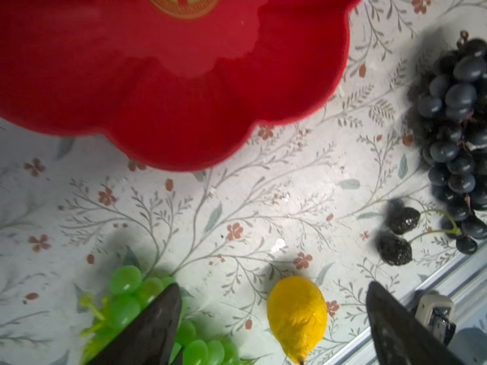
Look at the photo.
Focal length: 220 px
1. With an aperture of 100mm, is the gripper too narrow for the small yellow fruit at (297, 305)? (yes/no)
no
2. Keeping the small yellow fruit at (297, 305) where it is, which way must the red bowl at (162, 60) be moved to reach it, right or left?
right
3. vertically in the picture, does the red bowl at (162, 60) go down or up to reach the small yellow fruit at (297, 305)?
down
